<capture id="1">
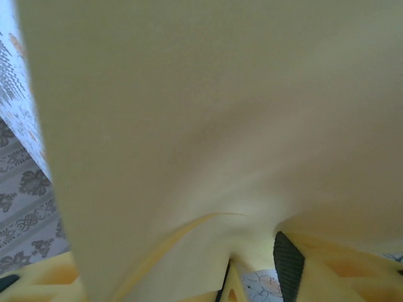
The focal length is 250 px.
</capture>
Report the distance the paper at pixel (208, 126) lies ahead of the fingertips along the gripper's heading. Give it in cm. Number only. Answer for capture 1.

2.3

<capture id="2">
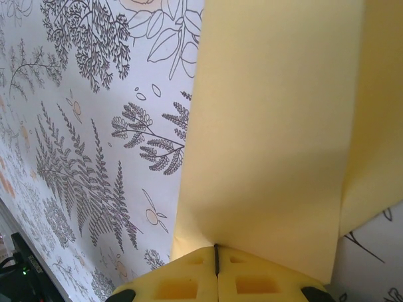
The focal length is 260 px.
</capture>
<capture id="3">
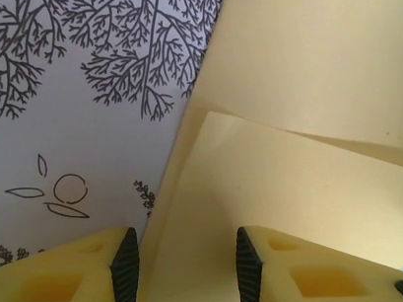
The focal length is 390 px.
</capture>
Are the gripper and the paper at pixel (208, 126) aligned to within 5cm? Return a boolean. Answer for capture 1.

true

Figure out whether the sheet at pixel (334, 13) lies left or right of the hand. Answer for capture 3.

right

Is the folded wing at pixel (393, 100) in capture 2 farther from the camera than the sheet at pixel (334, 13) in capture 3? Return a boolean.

false

